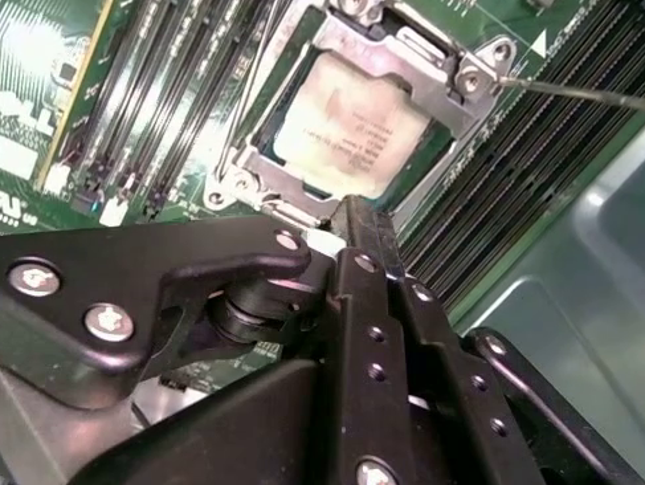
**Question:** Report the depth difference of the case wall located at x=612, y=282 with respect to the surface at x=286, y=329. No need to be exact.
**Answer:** 0.06 m

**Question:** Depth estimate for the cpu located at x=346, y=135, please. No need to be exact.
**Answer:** 0.18 m

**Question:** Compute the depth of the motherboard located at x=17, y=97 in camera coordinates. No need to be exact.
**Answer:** 0.17 m

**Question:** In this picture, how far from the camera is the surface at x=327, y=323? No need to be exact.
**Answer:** 0.10 m

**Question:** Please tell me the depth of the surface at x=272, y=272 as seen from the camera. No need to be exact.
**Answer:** 0.11 m

